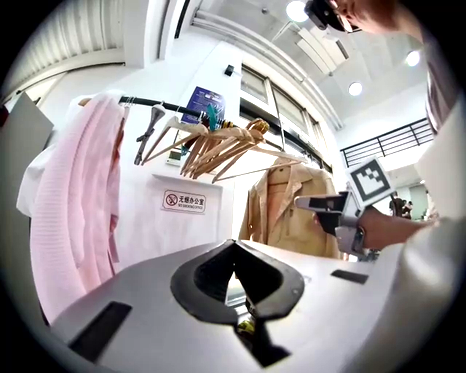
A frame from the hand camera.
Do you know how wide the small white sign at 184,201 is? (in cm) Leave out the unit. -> 11.7
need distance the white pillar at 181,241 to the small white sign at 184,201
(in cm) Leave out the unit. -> 23.7
